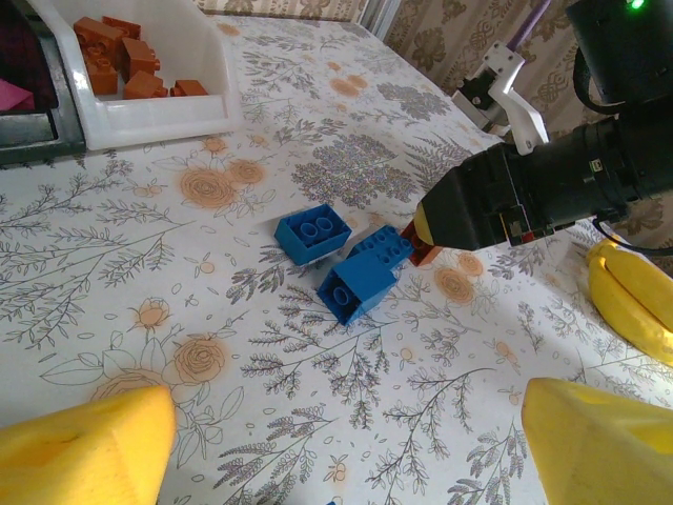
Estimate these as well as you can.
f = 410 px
How far apart sideways are the gripper tips and the small blue plastic brick @ x=311, y=234, and in what direction?
a) 0.024 m to the right
b) 0.024 m to the left
Answer: b
how far from the white bin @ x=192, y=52 are the gripper tips right now
a) 0.340 m
b) 0.671 m
c) 1.325 m
Answer: a
Measure the sideways offset of the orange-brown brick @ x=143, y=84 from the jaws.
a) 0.153 m to the left
b) 0.153 m to the right
Answer: a
Along the gripper's forward direction, how far do the fingertips have left to the small blue plastic brick @ x=311, y=234?
a) 0.212 m
b) 0.365 m
c) 0.628 m
Answer: a
How much more must the gripper move forward for its fingers to be level with the orange-brown brick @ x=143, y=84?
a) 0.266 m
b) 0.178 m
Answer: a
Determine the vertical component, in the gripper camera image, of the orange-brown brick @ x=143, y=84's offset from the gripper's pointing line.
a) 0.052 m down
b) 0.052 m up
Answer: b
